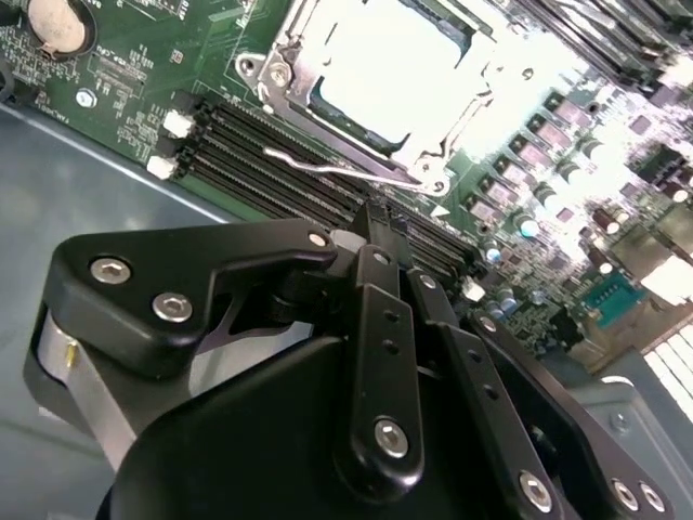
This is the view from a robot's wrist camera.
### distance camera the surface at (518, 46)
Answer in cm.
Close to 16.0cm.

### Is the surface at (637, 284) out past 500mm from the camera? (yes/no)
No

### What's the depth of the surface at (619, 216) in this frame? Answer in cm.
The camera is 19.4cm from the surface at (619, 216).

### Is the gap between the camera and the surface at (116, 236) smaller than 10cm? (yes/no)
Yes

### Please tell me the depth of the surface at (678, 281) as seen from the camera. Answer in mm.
It's roughly 180mm from the lens.

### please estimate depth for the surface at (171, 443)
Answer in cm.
About 5.5cm.

